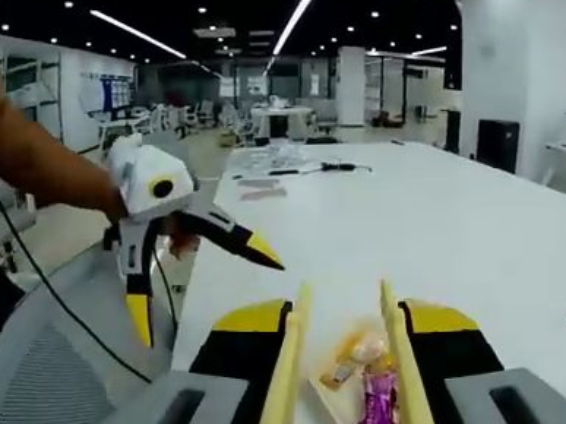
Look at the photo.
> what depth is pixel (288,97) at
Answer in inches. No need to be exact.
Around 247in.
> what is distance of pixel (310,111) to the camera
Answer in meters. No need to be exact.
That's 5.62m.
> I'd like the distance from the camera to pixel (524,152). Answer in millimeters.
About 2141mm from the camera.
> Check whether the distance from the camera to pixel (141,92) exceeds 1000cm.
No.
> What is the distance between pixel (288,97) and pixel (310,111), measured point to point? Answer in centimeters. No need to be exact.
Close to 95cm.
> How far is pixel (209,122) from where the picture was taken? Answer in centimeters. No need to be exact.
Maybe 676cm.
